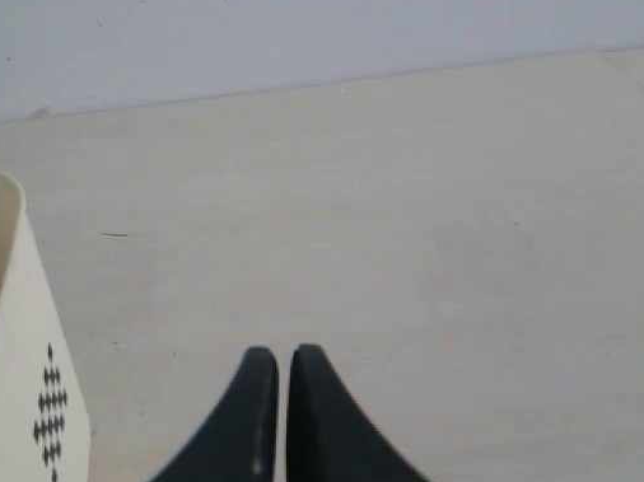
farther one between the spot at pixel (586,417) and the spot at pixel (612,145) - the spot at pixel (612,145)
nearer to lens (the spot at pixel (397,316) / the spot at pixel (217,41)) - the spot at pixel (397,316)
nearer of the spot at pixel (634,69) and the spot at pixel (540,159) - the spot at pixel (540,159)
